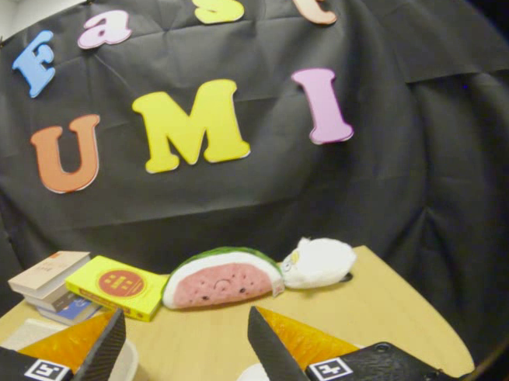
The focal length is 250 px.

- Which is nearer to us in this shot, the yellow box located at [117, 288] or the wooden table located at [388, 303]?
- The wooden table.
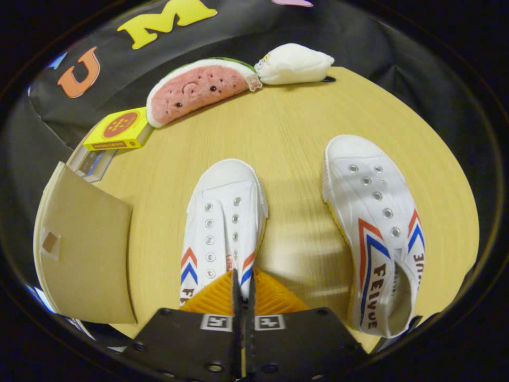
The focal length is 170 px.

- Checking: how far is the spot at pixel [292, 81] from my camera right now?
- Around 30.7 cm.
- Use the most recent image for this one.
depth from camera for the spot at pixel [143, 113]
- Around 39.0 cm.
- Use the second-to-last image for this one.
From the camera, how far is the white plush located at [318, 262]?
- Around 56.1 cm.
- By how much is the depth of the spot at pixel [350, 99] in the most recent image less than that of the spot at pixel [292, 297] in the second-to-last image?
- 30.0 cm.
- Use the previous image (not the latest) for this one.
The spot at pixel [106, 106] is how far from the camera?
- Around 74.3 cm.
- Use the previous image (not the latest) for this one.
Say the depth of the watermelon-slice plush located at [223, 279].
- Around 53.3 cm.
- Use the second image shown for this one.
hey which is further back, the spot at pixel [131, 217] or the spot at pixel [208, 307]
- The spot at pixel [131, 217].
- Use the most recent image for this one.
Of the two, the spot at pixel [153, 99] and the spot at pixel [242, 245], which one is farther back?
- The spot at pixel [153, 99].
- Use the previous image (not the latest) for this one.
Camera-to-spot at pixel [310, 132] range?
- Around 81.0 cm.
